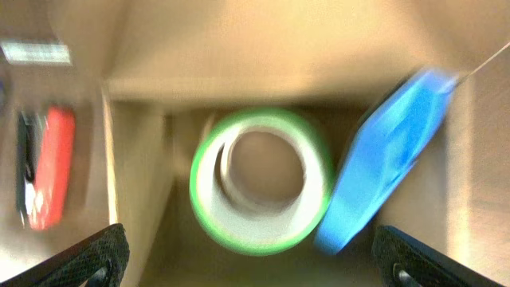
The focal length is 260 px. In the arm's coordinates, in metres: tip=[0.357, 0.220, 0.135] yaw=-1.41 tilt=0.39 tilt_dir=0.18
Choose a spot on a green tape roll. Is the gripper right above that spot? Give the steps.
Green tape roll: pixel (260, 234)
Spot straight below the gripper: (254, 174)
Offset right in the image ≈ 0.005 m
Offset up in the image ≈ -0.036 m
Image right, in the arm's axes = (cos(yaw), sin(yaw)) = (cos(-1.41), sin(-1.41)) = (0.160, -0.987)
Image up, in the arm's axes = (-sin(yaw), cos(yaw)) = (0.987, 0.160)
Move = offset right × image right + offset up × image up = 0.005 × (0.160, -0.987) + (-0.036) × (0.987, 0.160) = (-0.035, -0.011) m
Target = tip + move = (0.357, 0.220) + (-0.035, -0.011) = (0.322, 0.209) m
Length of the move = √((-0.035)² + (-0.011)²) = 0.037 m
Lined up (within 0.02 m)? 0.037 ≥ 0.02, so no
